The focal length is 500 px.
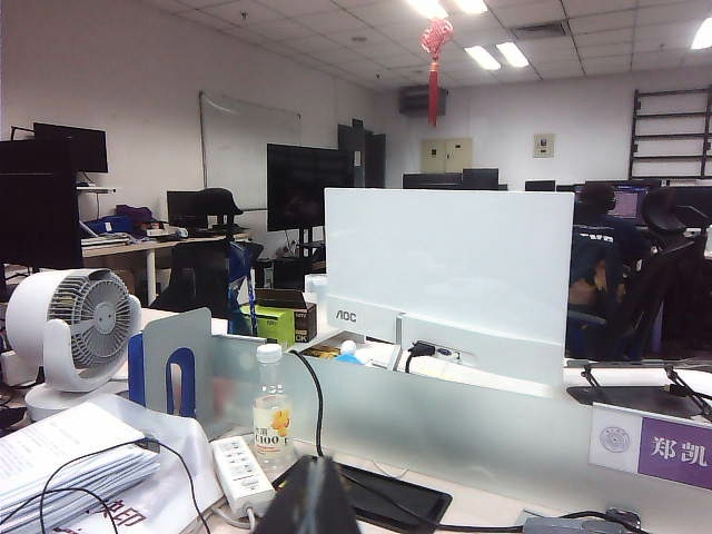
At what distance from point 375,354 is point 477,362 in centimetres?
41.7

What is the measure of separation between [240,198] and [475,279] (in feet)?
15.835

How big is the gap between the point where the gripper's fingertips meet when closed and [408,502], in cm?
72.5

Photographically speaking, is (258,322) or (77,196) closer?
(258,322)

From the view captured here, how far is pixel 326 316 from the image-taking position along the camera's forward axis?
1170 millimetres

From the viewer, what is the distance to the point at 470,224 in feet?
2.948

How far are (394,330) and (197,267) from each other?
2741 millimetres

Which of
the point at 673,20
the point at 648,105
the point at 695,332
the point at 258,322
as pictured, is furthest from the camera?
the point at 648,105

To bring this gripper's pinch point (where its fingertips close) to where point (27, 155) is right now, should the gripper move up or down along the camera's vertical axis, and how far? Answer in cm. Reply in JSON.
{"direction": "up", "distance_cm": 34.6}

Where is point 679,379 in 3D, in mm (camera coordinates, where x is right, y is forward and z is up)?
(611, 980, -221)

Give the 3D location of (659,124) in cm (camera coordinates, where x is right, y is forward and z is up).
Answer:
(351.9, 602.9, 167.6)

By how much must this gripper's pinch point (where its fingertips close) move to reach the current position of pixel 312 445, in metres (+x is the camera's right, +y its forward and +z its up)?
(-0.082, 0.818, -0.288)

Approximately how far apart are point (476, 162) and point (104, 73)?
4.451m

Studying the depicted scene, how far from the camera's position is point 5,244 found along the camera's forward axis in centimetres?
146.9

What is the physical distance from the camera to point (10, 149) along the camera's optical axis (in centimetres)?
146.0

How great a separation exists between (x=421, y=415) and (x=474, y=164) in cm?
626.9

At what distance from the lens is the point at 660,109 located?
6014 mm

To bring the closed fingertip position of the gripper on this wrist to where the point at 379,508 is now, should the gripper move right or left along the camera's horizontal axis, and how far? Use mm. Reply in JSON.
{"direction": "right", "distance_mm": 34}

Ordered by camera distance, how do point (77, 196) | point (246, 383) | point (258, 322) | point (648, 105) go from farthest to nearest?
point (648, 105)
point (77, 196)
point (258, 322)
point (246, 383)

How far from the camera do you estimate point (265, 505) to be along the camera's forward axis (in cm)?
71.1

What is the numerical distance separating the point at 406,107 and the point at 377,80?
1.701ft

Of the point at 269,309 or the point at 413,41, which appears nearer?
the point at 269,309

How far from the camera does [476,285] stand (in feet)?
2.969

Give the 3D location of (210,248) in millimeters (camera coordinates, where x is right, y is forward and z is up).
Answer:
(-1038, 3468, 114)

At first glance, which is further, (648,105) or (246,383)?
(648,105)

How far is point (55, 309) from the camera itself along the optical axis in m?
0.940

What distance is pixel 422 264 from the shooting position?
97.4 centimetres
